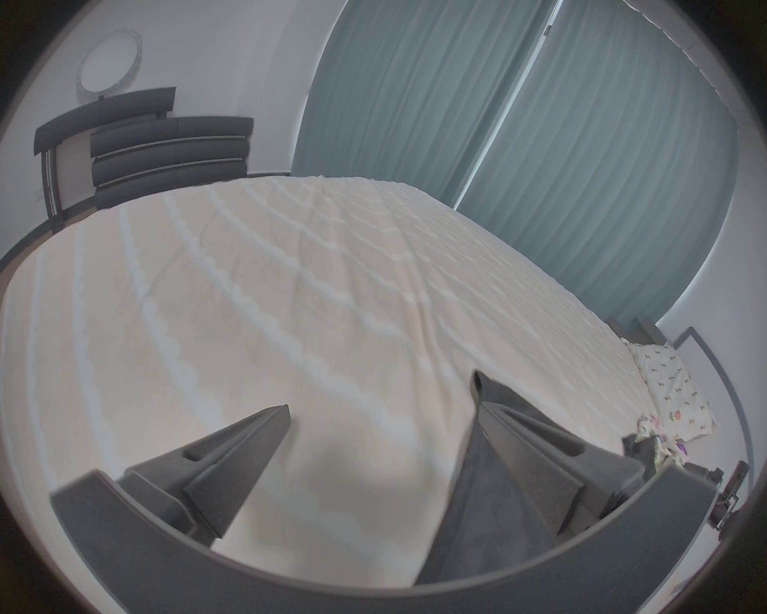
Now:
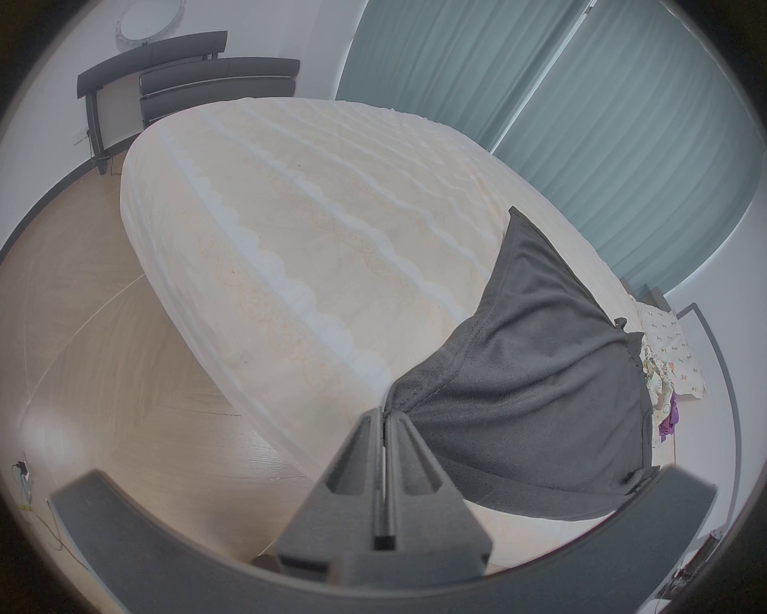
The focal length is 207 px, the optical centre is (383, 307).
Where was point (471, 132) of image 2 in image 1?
[432, 184]
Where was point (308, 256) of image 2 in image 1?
out of view
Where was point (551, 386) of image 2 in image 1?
out of view
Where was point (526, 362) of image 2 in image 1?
out of view
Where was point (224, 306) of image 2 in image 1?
out of view
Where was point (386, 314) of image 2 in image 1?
out of view
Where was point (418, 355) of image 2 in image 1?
out of view
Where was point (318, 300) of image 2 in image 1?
out of view
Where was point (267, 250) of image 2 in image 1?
out of view
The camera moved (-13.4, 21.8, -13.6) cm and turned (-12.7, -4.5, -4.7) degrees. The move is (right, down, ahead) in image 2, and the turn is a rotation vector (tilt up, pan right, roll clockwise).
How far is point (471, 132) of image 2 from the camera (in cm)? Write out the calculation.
In image 1: (432, 184)
Lens distortion: too large to triangulate
Estimated depth ~ 114.7 cm
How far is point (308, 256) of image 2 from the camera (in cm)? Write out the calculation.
In image 1: out of view, so can't triangulate
Estimated depth ~ 12.8 cm
